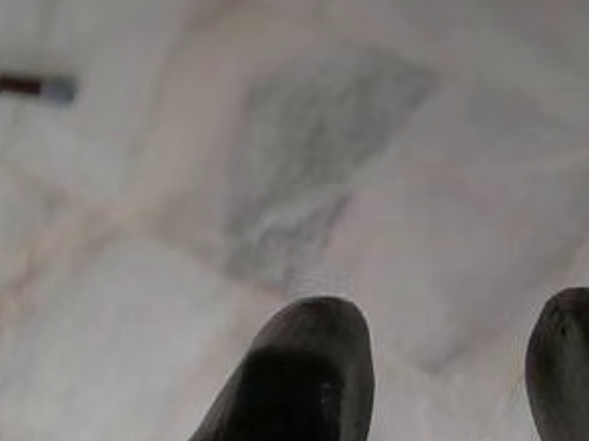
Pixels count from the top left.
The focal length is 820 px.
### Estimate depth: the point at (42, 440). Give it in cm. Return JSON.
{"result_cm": 84.9}

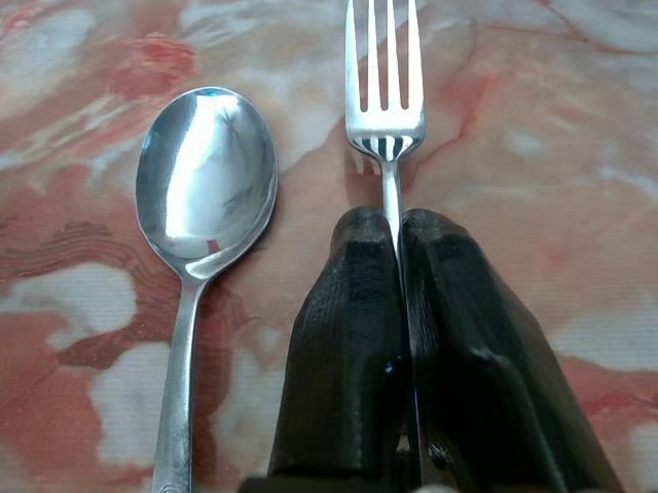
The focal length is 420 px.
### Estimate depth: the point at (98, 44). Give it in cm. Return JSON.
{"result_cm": 18.4}

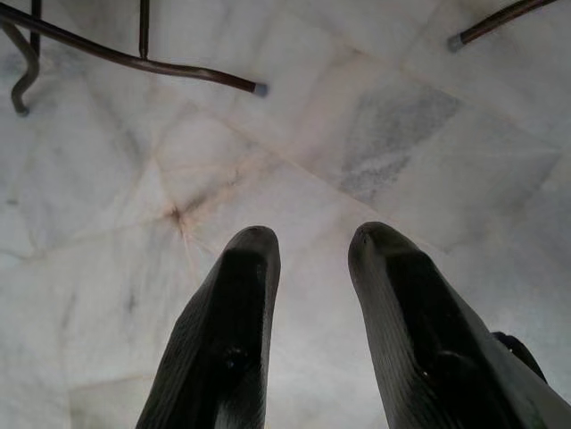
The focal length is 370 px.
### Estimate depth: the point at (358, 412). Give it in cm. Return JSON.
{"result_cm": 65.4}

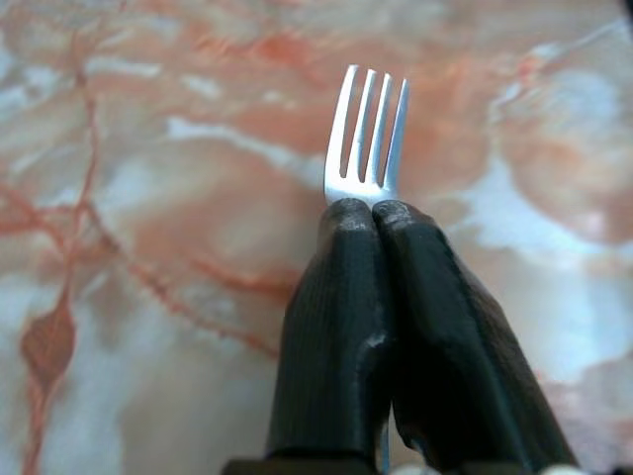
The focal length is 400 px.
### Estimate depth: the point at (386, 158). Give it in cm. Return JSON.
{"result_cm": 14.9}

